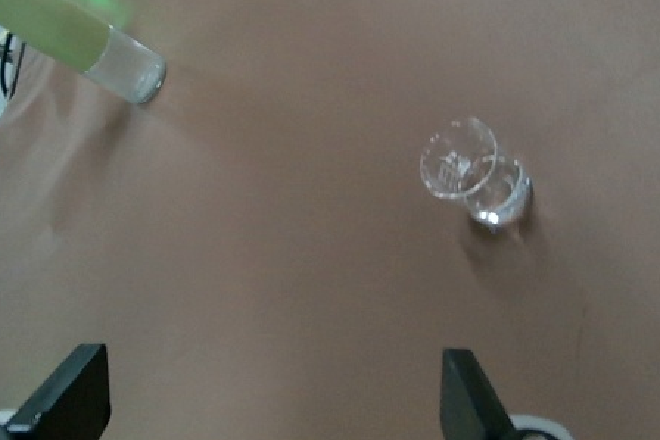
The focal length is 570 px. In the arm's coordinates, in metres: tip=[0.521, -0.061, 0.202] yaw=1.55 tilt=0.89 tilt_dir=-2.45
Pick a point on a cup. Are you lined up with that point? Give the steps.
Cup: at (466, 168)
Where the gripper would land if lowered straight down: (534, 403)
Gap right in the image ≈ -0.017 m
Gap up in the image ≈ 0.148 m
Image right, in the arm's axes = (cos(yaw), sin(yaw)) = (cos(1.55), sin(1.55)) = (0.021, 1.000)
Image up, in the arm's axes = (-sin(yaw), cos(yaw)) = (-1.000, 0.021)
Move = gap right × image right + gap up × image up = -0.017 × (0.021, 1.000) + 0.148 × (-1.000, 0.021) = (-0.148, -0.014) m
New position = tip + move = (0.521, -0.061) + (-0.148, -0.014) = (0.373, -0.075) m
Length of the move = √((-0.148)² + (-0.014)²) = 0.149 m
Lined up (within 0.02 m)? 0.149 ≥ 0.02, so no
